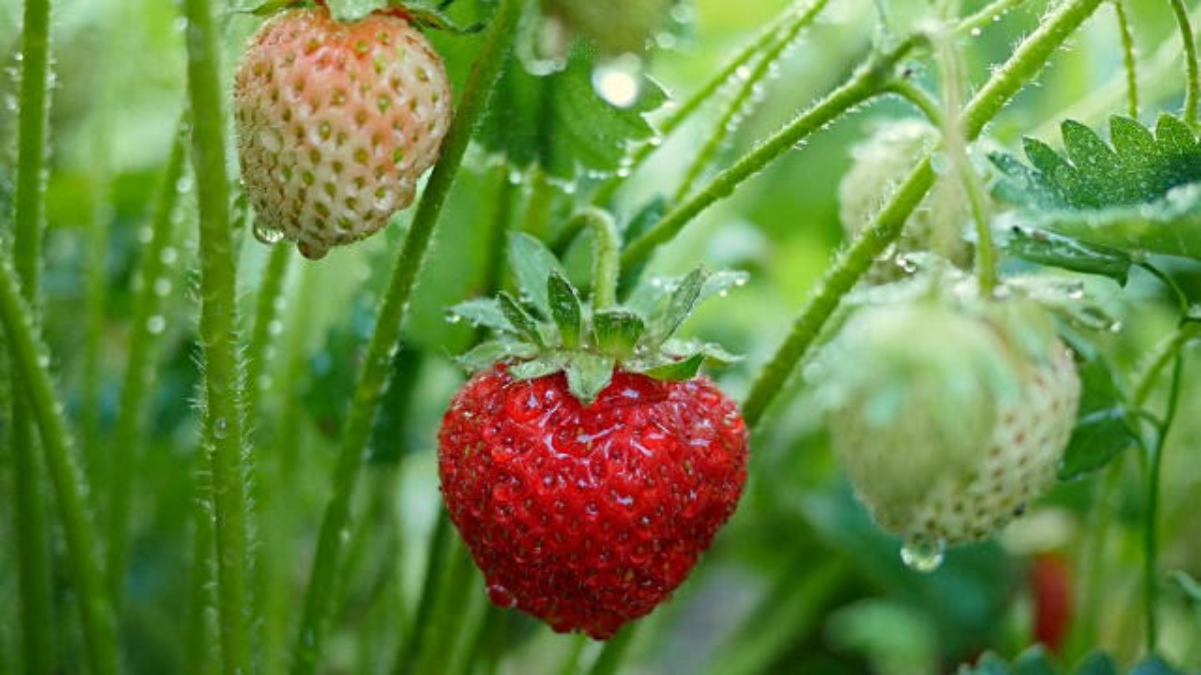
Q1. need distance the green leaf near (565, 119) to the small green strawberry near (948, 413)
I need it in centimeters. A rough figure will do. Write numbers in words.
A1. eight centimetres

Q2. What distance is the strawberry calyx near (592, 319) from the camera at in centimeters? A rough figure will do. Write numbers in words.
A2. twenty-three centimetres

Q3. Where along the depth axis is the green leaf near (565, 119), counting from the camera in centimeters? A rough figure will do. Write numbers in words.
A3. twenty-five centimetres

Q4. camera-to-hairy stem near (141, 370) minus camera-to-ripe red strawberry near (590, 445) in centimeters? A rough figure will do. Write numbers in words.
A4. five centimetres

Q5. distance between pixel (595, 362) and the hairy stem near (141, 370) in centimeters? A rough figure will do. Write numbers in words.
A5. eight centimetres

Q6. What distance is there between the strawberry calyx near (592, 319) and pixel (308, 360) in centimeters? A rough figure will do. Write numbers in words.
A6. nine centimetres

